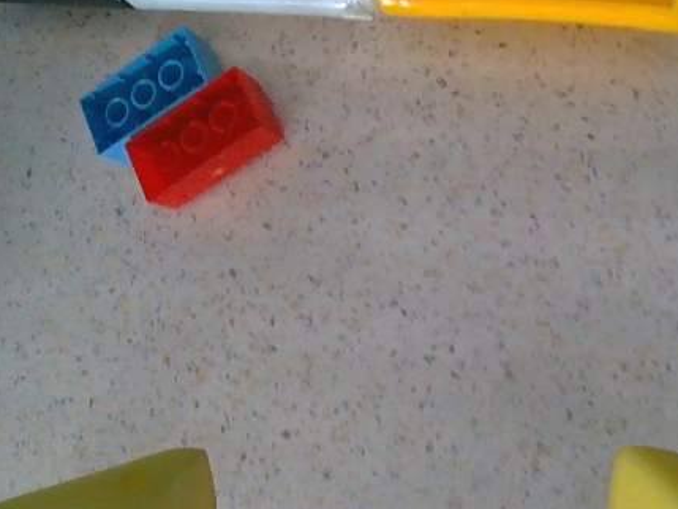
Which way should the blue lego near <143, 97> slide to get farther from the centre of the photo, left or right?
left
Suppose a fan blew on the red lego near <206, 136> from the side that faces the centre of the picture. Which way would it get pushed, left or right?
left
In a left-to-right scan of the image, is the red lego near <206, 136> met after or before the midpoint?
before
